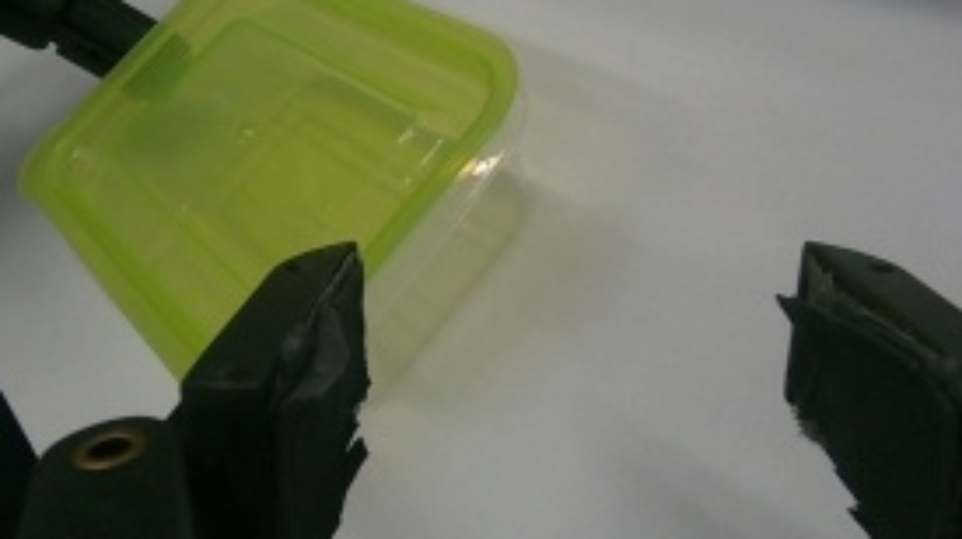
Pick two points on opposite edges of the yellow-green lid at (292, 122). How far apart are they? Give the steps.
Real size ≈ 11.5 cm
Edge pixels: (115, 300), (412, 3)
Apparent size = √((412 - 115)² + (300 - 3)²) = 420 px
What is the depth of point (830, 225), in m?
0.186
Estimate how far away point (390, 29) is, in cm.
21.1
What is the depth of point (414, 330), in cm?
21.7
